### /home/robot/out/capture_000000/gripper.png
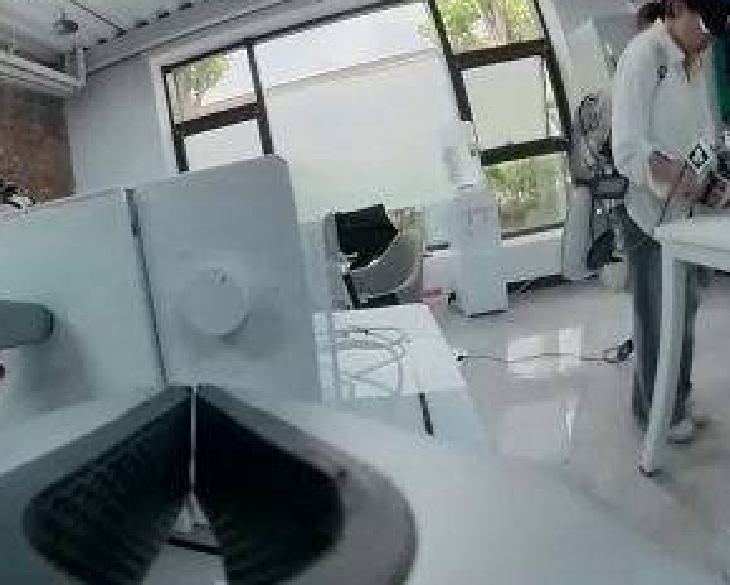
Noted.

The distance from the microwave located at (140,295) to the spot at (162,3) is 11.1 feet.
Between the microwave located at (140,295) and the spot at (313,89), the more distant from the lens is the spot at (313,89).
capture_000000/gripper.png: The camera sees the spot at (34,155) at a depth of 7.7 feet.
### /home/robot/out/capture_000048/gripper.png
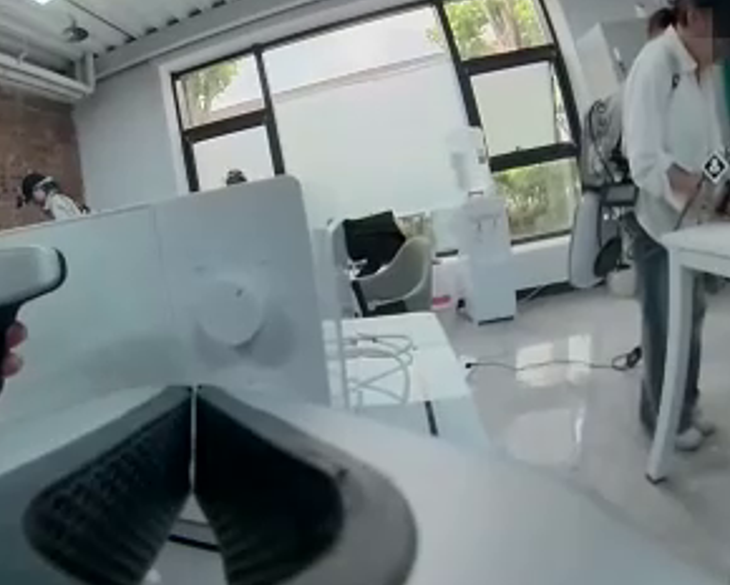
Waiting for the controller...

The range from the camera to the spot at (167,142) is 9.6 feet.
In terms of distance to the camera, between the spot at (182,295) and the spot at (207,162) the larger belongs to the spot at (207,162).
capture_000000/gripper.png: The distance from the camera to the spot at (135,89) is 8.9 feet.
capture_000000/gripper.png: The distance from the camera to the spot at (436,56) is 9.8 feet.
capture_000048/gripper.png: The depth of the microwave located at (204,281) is 0.7 feet.
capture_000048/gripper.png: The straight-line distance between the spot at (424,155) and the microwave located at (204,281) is 10.6 feet.
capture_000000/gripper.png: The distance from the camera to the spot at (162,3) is 7.3 feet.
